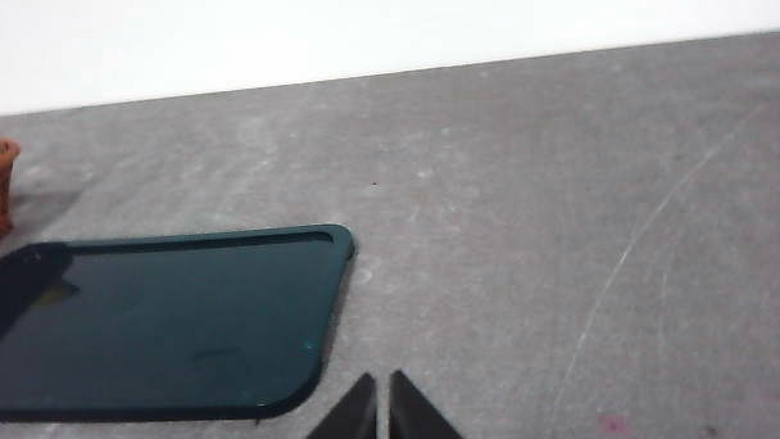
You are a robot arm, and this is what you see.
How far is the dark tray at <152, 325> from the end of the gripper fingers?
approx 261 millimeters
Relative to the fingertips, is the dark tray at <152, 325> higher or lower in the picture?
higher
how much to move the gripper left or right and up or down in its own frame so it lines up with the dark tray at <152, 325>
left 136 millimeters, down 93 millimeters
